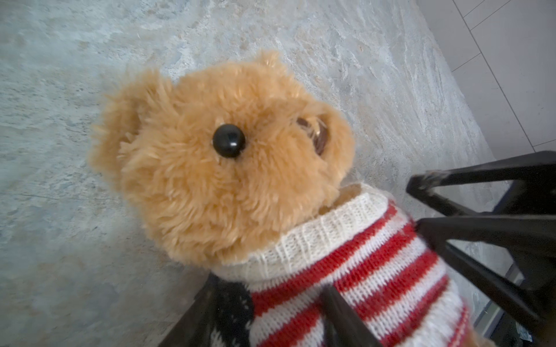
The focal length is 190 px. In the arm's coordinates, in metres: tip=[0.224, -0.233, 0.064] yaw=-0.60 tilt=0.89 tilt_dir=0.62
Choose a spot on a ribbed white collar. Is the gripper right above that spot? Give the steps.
Ribbed white collar: at (316, 236)
Where the gripper would land: (266, 297)
Gap right in the image ≈ 0.012 m
Gap up in the image ≈ 0.024 m
Image right, in the arm's axes = (cos(yaw), sin(yaw)) = (cos(-0.60), sin(-0.60)) = (0.825, -0.565)
Image up, in the arm's axes = (-sin(yaw), cos(yaw)) = (0.565, 0.825)
Move = gap right * image right + gap up * image up = 0.012 * (0.825, -0.565) + 0.024 * (0.565, 0.825) = (0.023, 0.013) m
New position = tip + move = (0.224, -0.233) + (0.023, 0.013) = (0.247, -0.220) m
Length of the move = sqrt(0.023^2 + 0.013^2) = 0.026 m
Lined up (within 0.02 m)? 0.026 >= 0.02, so no
